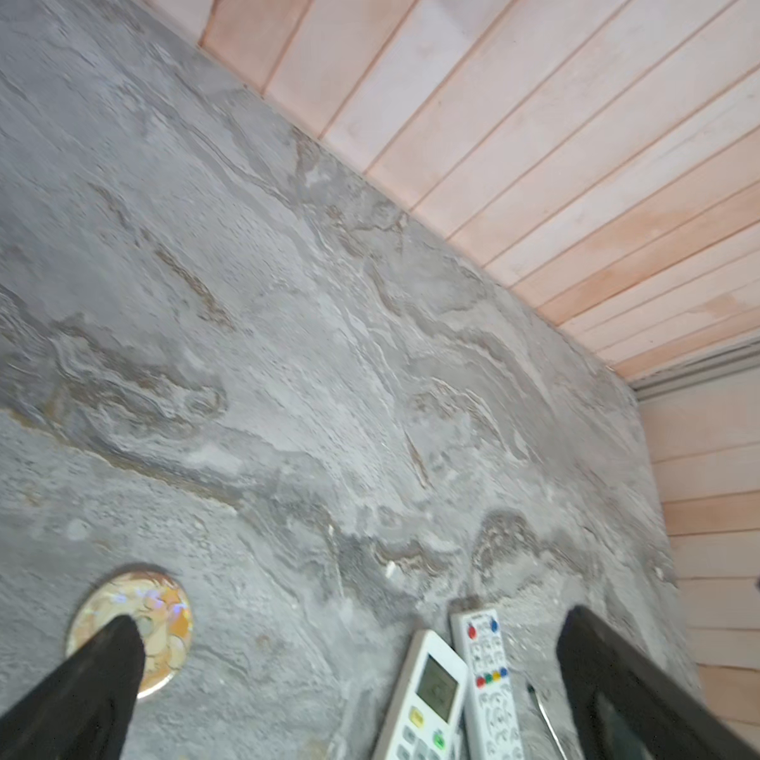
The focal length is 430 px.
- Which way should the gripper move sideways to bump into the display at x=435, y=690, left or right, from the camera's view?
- right
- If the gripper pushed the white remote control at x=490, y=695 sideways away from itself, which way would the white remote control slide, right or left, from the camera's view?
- right
